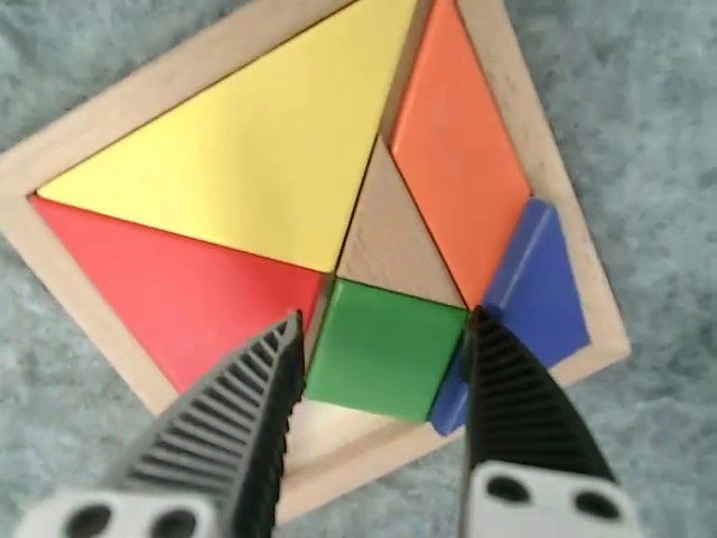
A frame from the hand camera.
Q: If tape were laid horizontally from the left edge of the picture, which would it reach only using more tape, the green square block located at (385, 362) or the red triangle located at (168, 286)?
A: the green square block
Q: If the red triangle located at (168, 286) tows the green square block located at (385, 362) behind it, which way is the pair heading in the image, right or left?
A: left
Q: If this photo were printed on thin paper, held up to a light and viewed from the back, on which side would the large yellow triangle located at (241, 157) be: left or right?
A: right
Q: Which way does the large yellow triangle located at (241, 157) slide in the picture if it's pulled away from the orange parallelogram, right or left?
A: left
